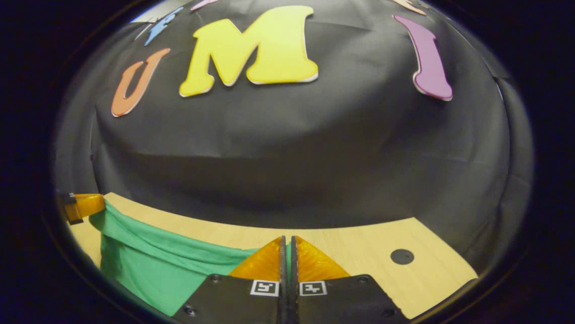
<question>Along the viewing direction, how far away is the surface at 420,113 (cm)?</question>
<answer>24.9cm.</answer>
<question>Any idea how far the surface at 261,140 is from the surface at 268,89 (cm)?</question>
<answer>11.8cm.</answer>
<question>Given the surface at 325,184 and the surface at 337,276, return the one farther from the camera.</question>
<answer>The surface at 325,184.</answer>
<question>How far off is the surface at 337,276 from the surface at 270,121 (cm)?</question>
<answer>29.2cm.</answer>
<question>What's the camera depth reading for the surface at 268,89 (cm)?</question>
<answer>29.1cm.</answer>
